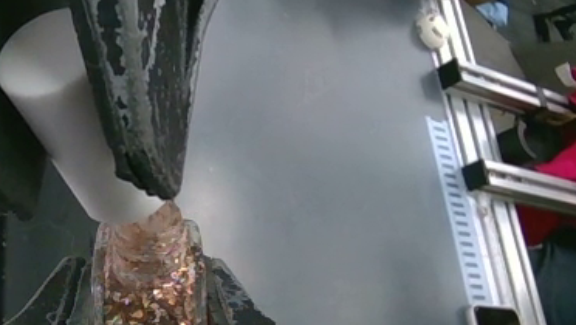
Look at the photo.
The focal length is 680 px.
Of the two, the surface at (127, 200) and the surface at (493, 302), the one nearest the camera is the surface at (127, 200).
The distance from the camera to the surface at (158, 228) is 12.2 cm.
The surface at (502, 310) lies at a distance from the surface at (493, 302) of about 1.1 cm.
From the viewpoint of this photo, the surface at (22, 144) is 9.0 cm away.
